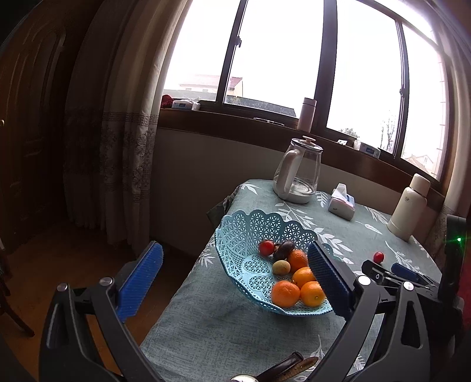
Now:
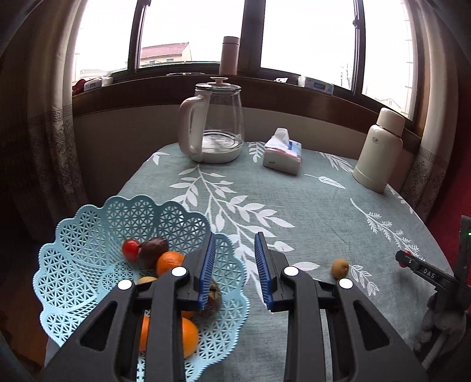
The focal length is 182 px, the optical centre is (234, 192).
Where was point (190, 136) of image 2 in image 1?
[286, 179]
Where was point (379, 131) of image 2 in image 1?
[410, 192]
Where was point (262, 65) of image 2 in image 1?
[327, 126]
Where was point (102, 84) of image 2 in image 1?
[192, 108]
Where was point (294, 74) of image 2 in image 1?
[350, 137]
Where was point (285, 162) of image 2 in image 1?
[344, 210]
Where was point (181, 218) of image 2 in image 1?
[298, 232]
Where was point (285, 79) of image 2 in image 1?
[345, 142]
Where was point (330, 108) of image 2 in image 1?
[375, 170]
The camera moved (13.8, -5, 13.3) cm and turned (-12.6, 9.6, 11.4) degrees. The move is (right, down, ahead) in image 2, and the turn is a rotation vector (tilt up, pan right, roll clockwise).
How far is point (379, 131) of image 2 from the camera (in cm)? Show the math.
In image 1: (410, 192)
Lens distortion: too large to triangulate
Depth ≈ 36.3 cm
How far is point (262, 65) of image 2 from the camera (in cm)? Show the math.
In image 1: (327, 126)
Lens distortion: too large to triangulate
Depth ≈ 65.0 cm
